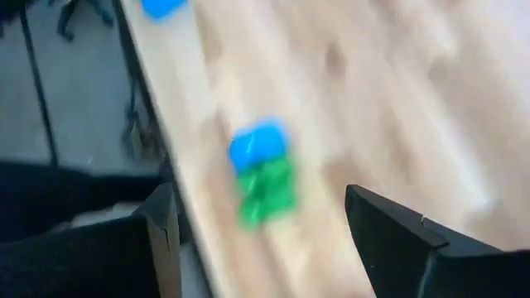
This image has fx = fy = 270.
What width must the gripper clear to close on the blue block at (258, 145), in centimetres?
It measures about 3.7 cm.
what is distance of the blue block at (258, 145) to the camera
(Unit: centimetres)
Maybe 28.3 cm.
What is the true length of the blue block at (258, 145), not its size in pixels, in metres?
It's 0.068 m long.
